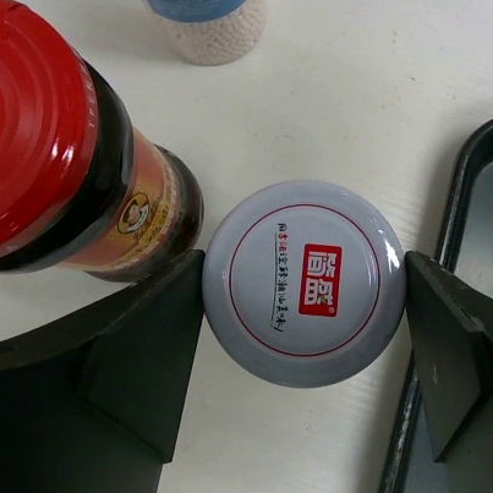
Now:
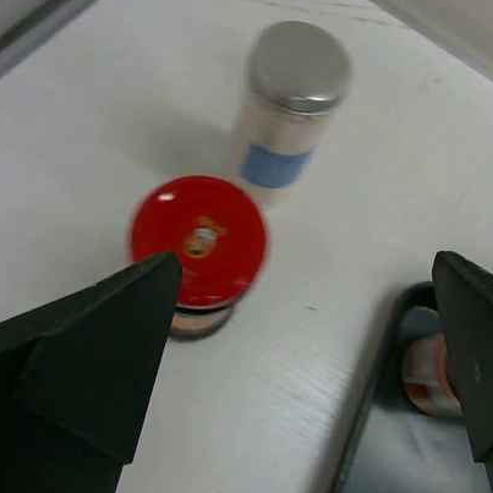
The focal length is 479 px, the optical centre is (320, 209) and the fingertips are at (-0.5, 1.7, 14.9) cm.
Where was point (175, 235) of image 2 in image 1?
out of view
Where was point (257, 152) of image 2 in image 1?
out of view
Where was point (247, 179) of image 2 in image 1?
[164, 14]
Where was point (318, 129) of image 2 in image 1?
out of view
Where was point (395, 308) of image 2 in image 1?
[454, 175]
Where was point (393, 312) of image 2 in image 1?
[452, 180]
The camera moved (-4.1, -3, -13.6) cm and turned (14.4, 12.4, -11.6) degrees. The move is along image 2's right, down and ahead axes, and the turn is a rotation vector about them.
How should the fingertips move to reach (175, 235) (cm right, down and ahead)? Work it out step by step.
In image 1: out of view, so can't triangulate
Estimated depth: about 22.2 cm
Right of the camera = (x - centre x) * depth / focal length = (175 - 320) * 22.2 / 479 = -6.7 cm
Down from the camera = (y - centre y) * depth / focal length = (235 - 209) * 22.2 / 479 = 1.2 cm
From the fingertips = (right, down, depth) - fingertips = (-6.7, 1.2, 22.2) - (-0.5, 1.7, 14.9) = (-6.2, -0.5, 7.3) cm
Would the fingertips close on that exact spot? no
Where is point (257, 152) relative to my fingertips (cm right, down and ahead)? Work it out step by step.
In image 1: out of view, so can't triangulate
Estimated depth: about 31.2 cm
Right of the camera = (x - centre x) * depth / focal length = (257 - 320) * 31.2 / 479 = -4.1 cm
Down from the camera = (y - centre y) * depth / focal length = (152 - 209) * 31.2 / 479 = -3.7 cm
From the fingertips = (right, down, depth) - fingertips = (-4.1, -3.7, 31.2) - (-0.5, 1.7, 14.9) = (-3.6, -5.4, 16.3) cm
Would the fingertips close on that exact spot? no
